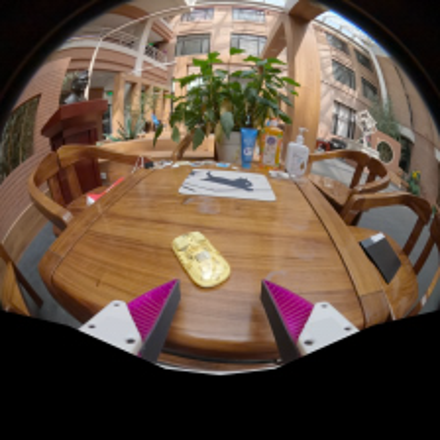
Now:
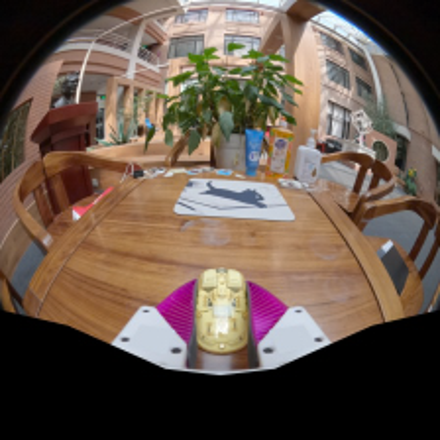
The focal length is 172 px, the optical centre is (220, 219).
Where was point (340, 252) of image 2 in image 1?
[312, 225]
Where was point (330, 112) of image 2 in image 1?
[336, 112]
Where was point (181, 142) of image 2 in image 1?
[187, 138]
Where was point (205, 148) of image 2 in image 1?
[209, 144]
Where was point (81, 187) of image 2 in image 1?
[91, 179]
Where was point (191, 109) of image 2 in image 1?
[197, 108]
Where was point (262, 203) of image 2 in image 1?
[250, 188]
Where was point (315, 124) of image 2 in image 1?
[315, 124]
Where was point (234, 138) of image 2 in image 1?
[234, 135]
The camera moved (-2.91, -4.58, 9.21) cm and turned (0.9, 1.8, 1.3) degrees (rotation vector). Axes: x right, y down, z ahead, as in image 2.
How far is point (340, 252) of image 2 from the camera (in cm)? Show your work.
Same point in image 1: (312, 225)
Lens distortion: too large to triangulate
Estimated depth ≈ 25.8 cm
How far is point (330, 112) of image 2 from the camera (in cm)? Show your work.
Same point in image 1: (336, 112)
Lens distortion: too large to triangulate
Estimated depth ≈ 501.7 cm
